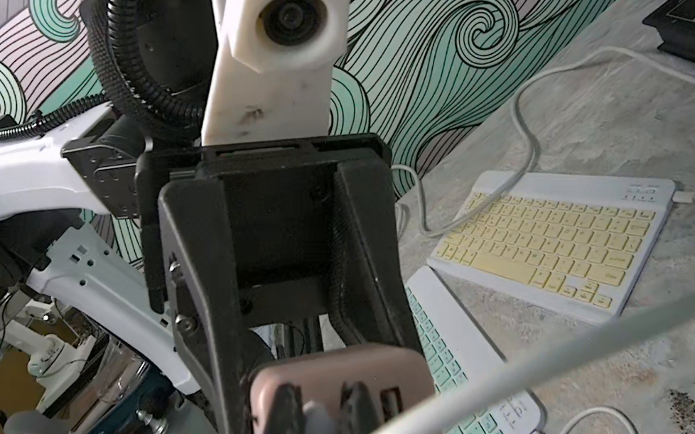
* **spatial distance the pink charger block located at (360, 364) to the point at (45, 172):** 31.1 cm.
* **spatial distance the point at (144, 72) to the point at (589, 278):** 41.3 cm.
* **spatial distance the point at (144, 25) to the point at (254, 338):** 14.6 cm.
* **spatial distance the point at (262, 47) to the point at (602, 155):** 50.5 cm.
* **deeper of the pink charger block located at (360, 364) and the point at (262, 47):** The point at (262, 47).
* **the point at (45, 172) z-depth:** 32.9 cm.
